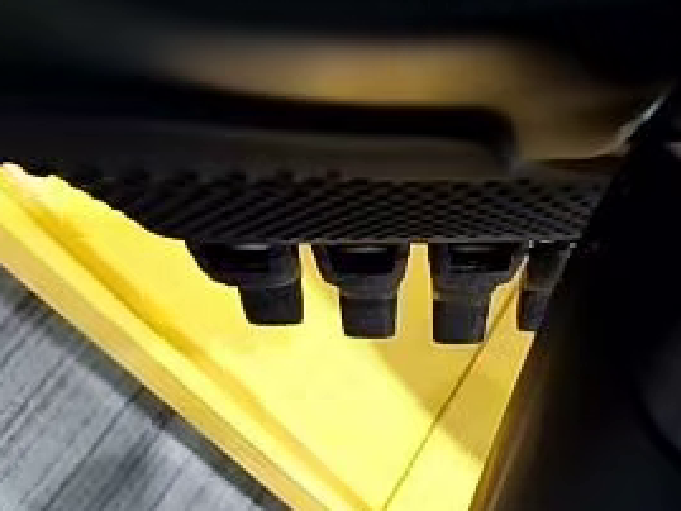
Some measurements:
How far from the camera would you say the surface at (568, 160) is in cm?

Approx. 6.7 cm.

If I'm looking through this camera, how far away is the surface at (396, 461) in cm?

Approx. 45.6 cm.

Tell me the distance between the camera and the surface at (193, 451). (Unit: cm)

Approx. 60.1 cm.

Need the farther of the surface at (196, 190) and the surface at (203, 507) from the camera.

The surface at (203, 507).

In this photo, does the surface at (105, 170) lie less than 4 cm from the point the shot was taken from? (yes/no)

No.

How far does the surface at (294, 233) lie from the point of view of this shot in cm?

Approx. 9.2 cm.

